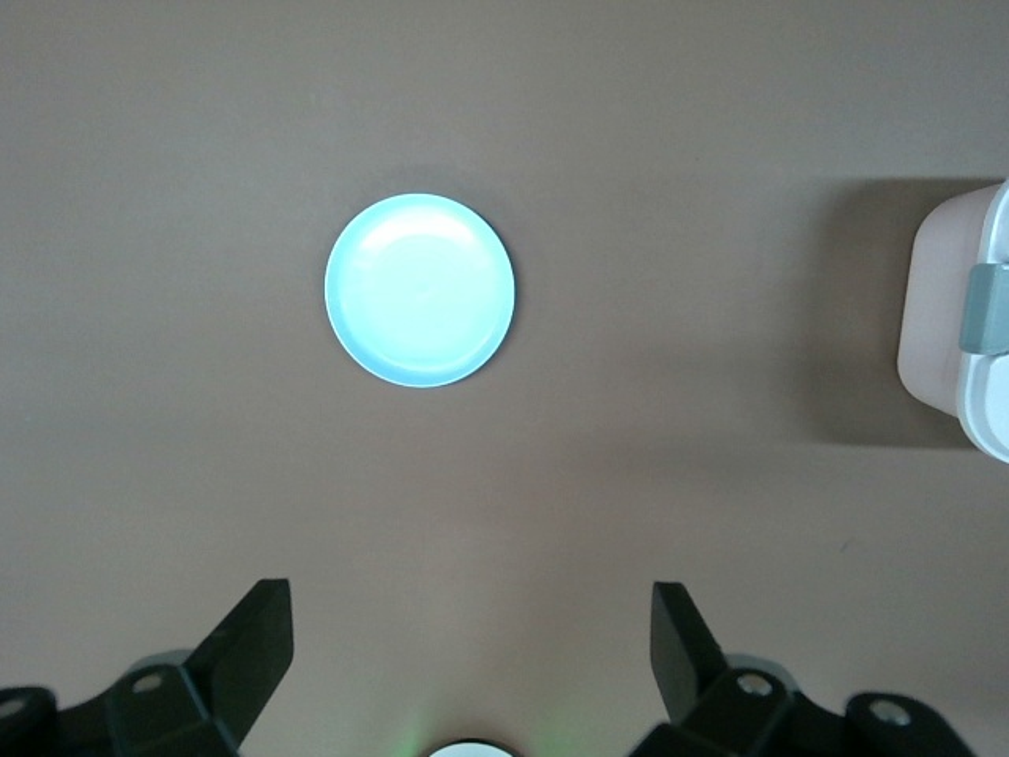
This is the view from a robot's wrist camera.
Where along the depth axis is the light blue plate seen at (418, 272), counting from the camera? Measure in cm. Just the number.

59.8

For my lab report, what is the width of the light blue plate seen at (418, 272)? Measure in cm. Just the number.

18.3

